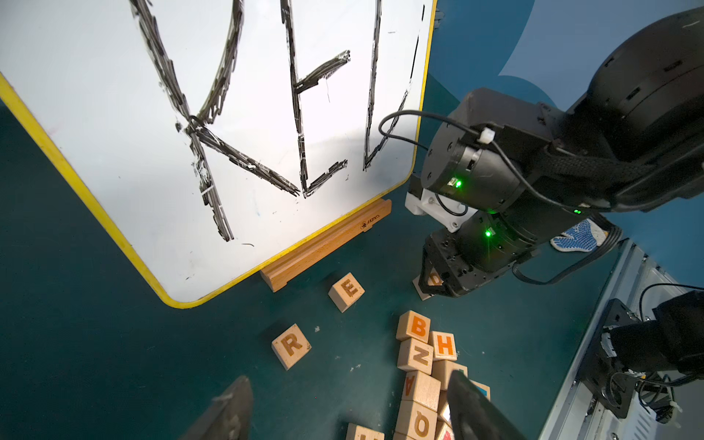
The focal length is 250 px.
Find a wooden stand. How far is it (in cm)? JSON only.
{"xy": [282, 271], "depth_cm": 25.3}
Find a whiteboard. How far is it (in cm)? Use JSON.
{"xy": [167, 107], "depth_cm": 15.1}
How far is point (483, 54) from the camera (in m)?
0.547
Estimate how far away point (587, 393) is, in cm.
34.9
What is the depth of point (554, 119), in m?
0.172
